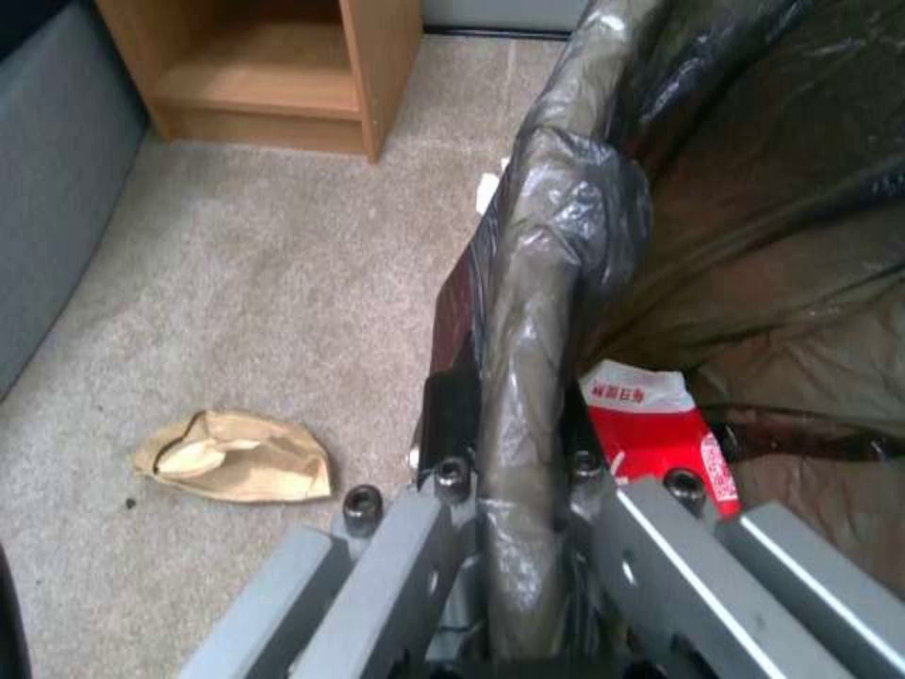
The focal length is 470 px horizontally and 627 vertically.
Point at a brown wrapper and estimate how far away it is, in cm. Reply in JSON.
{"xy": [231, 458], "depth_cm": 48.6}
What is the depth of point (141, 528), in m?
0.514
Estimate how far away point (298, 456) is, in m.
0.501
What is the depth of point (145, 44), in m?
0.760
